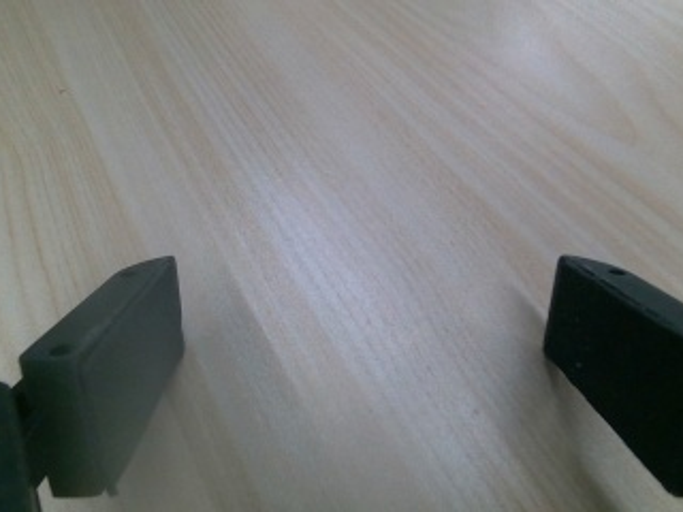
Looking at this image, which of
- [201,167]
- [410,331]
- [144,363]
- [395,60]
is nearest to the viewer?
[144,363]

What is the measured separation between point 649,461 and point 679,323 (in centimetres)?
2.0

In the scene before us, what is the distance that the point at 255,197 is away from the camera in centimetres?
12.2

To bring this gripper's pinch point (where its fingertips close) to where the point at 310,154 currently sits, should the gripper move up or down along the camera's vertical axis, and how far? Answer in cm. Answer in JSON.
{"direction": "up", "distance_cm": 3.5}

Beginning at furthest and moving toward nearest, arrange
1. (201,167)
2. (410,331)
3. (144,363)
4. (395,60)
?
(395,60) → (201,167) → (410,331) → (144,363)

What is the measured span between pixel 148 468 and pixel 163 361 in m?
0.02

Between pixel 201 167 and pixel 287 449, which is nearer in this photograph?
pixel 287 449

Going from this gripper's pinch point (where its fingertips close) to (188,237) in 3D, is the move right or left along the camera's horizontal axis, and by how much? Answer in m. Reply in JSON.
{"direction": "left", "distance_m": 0.043}

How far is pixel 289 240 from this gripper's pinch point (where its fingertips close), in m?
0.02

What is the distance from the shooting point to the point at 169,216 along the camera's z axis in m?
0.12

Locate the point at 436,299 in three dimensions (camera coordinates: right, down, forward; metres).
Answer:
(0.022, 0.010, 0.110)

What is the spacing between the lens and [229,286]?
4.31 inches

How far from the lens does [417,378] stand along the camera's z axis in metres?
0.10

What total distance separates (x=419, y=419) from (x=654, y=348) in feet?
0.15

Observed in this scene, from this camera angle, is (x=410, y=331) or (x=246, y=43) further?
(x=246, y=43)

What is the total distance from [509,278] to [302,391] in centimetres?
5.6

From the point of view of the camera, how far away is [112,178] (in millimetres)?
124

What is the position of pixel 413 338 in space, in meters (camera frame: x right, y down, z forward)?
(0.016, 0.018, 0.105)

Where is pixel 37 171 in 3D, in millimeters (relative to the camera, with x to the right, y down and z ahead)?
(-84, -23, 124)

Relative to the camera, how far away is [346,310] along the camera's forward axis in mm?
108

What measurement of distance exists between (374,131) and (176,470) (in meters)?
0.10

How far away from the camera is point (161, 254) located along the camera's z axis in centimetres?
11.3

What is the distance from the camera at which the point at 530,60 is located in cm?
15.0

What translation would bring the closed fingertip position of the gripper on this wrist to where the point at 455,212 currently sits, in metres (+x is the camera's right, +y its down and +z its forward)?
(0.025, -0.018, 0.009)

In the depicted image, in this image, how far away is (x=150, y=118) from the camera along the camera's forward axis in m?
0.13

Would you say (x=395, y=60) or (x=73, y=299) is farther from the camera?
(x=395, y=60)

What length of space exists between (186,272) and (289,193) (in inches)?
1.32
